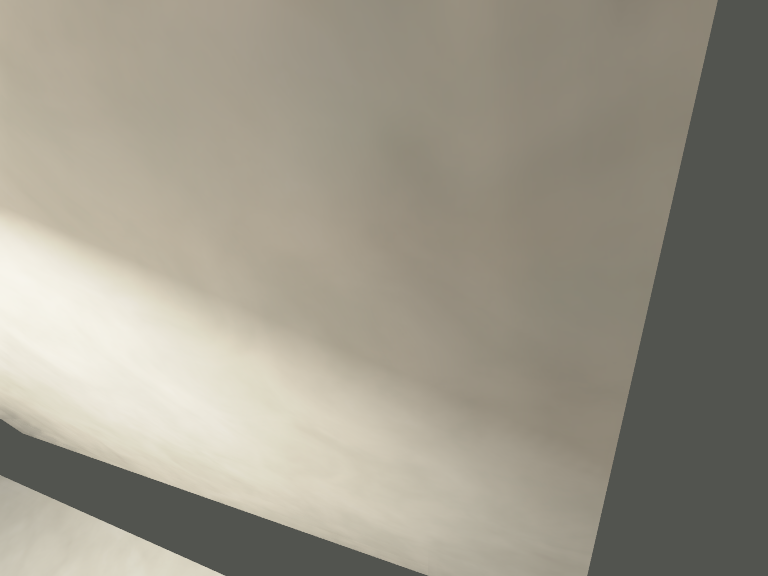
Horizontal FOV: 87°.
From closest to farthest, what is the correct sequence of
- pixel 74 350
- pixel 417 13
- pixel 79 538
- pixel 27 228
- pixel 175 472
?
pixel 417 13 < pixel 27 228 < pixel 74 350 < pixel 175 472 < pixel 79 538

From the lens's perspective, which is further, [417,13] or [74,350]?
[74,350]

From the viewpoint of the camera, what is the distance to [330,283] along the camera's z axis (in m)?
0.663

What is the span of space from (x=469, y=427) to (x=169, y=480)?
221.3cm

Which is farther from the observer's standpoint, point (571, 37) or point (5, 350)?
point (5, 350)

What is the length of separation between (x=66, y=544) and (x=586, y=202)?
10.276 feet

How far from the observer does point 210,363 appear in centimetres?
103.7

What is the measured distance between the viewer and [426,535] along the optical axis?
138.3cm

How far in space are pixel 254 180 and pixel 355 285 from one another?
21.5cm

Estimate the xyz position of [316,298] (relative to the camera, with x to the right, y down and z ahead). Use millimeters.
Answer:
(-118, 18, 703)

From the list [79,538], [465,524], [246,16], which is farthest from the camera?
[79,538]

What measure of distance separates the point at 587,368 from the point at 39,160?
97.2 cm

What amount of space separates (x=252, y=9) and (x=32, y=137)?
0.520m

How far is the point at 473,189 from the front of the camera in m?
0.465

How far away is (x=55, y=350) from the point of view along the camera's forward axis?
140.7cm

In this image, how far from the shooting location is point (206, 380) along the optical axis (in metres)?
1.123

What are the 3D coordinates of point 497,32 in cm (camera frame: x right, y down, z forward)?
(10.0, -22.6, 35.6)

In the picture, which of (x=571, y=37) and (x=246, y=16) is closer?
(x=571, y=37)

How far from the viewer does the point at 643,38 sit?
0.326m

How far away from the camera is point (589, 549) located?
1.012 m

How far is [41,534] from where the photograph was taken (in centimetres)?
236.5

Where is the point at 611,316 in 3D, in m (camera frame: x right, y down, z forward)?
(0.292, 0.037, 0.518)

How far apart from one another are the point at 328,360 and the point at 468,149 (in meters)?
0.534
